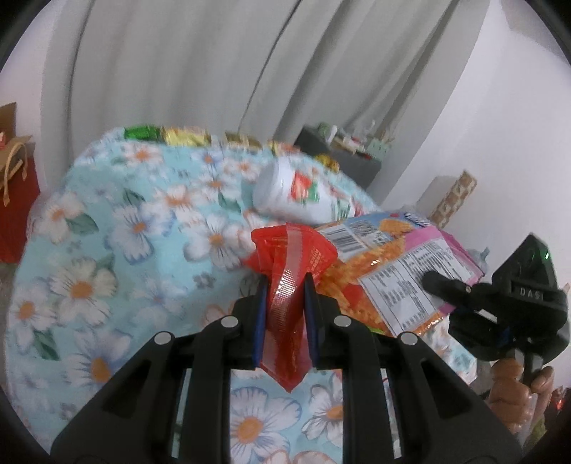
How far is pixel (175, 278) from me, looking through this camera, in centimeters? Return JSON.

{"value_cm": 16.0}

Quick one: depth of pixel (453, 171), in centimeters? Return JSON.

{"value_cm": 152.1}

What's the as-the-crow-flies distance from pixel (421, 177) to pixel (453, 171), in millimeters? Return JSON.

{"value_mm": 394}

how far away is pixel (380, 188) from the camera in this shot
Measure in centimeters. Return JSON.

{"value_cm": 158.6}

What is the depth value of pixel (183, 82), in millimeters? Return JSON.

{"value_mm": 728}

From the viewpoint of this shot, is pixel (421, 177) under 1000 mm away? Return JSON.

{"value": false}

